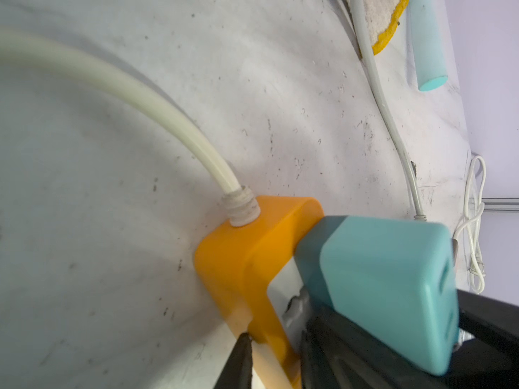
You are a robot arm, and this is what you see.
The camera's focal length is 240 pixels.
### Is the teal plug at <375, 266> less than 0.9 inches from where the fingers end?
No.

